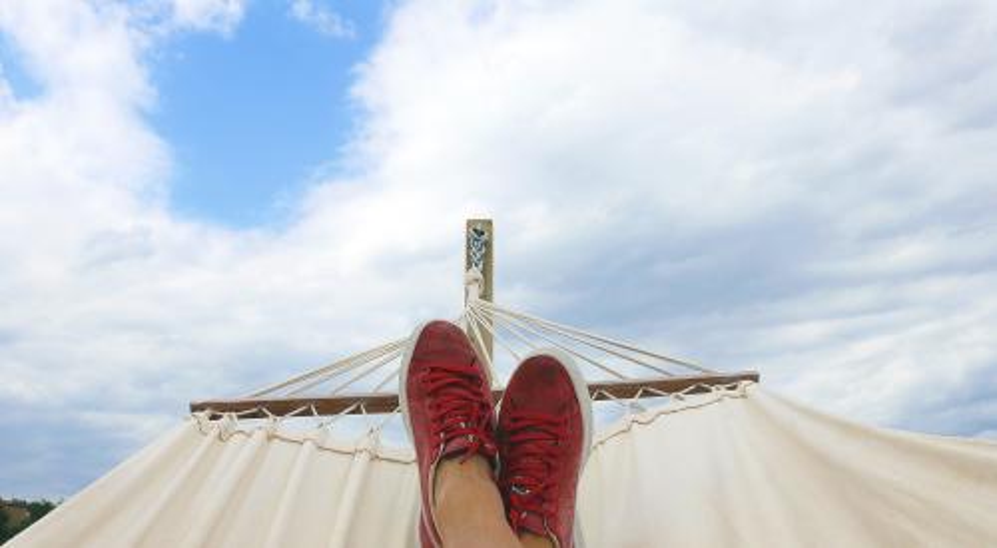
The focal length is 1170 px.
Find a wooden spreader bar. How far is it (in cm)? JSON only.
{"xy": [393, 399], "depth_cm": 242.5}
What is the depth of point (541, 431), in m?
1.538
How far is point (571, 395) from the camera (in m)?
1.563
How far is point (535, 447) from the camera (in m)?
1.521
